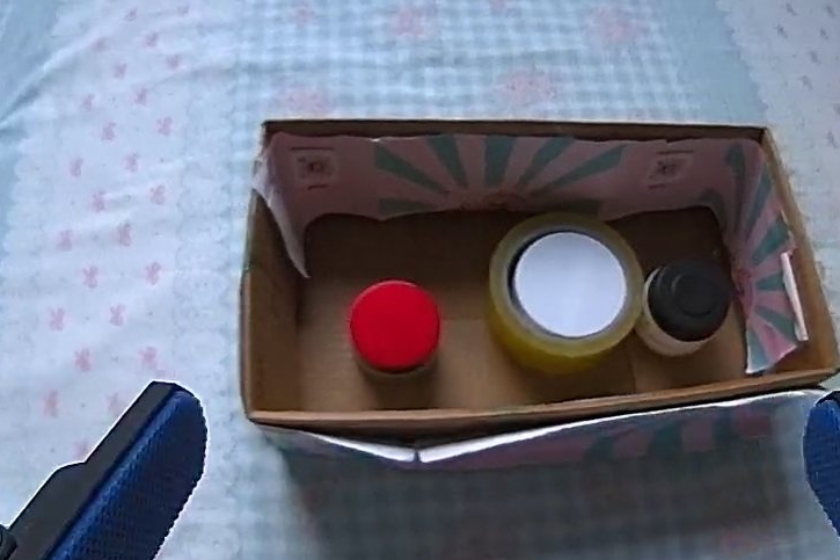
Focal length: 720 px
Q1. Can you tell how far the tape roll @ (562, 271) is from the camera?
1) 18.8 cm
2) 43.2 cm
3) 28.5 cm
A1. 2

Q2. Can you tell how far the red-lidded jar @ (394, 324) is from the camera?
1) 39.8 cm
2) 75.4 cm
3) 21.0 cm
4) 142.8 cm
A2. 1

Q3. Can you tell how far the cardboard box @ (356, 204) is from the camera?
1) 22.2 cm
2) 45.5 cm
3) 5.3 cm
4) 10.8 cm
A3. 2

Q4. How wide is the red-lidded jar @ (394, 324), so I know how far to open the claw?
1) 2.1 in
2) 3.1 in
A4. 1

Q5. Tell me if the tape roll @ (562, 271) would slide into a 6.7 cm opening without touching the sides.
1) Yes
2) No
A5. 2

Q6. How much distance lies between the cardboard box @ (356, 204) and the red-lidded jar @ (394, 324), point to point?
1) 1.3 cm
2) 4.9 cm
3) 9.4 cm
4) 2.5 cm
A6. 3

